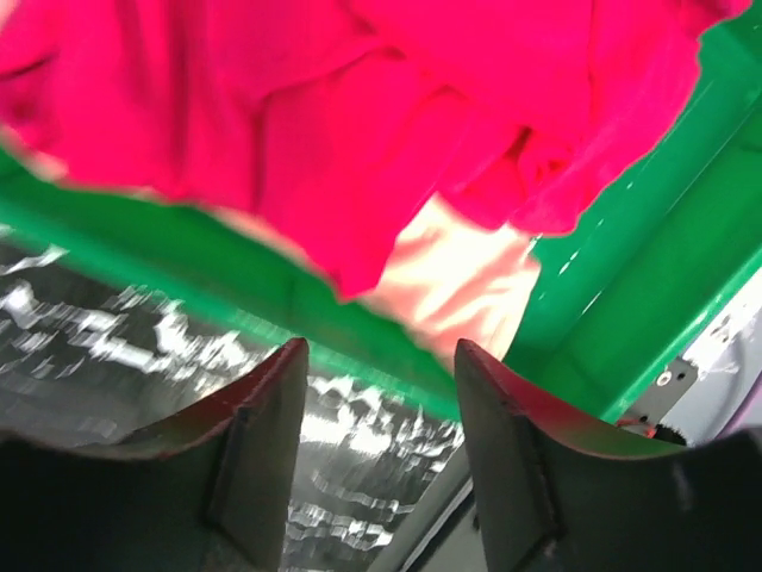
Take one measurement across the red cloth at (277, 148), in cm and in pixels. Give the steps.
True span ≈ 25.5 cm
Opposite edges: (29, 148), (650, 148)
Apparent span = 650 − 29 = 621 px
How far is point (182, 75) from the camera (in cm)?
15.9
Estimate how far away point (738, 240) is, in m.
0.233
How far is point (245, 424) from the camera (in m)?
0.084
